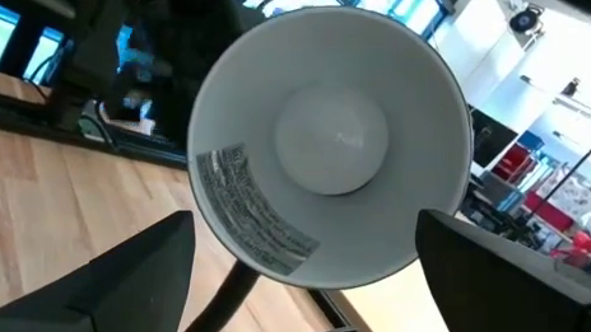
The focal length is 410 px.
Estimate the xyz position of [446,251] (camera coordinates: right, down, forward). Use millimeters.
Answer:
(33, 19, 93)

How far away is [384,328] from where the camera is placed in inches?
32.23

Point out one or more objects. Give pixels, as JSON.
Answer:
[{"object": "lightbulb", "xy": [333, 141]}]

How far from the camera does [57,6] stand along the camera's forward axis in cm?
82.3

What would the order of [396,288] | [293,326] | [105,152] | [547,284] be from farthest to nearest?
[396,288], [105,152], [293,326], [547,284]

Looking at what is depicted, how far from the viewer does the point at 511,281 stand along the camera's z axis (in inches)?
2.88

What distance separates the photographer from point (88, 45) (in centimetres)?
57.3

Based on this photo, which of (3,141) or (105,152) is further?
(105,152)

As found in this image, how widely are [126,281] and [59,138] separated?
664mm

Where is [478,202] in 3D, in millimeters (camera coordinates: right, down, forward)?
(1529, 308, 3555)

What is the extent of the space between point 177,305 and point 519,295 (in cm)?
6.8

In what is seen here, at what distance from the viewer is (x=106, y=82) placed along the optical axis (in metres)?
0.598

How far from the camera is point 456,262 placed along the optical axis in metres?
0.089

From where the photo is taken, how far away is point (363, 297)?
882 mm

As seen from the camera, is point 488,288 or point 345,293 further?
point 345,293

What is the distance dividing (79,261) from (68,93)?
11.02 inches

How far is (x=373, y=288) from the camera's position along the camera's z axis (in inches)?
37.49
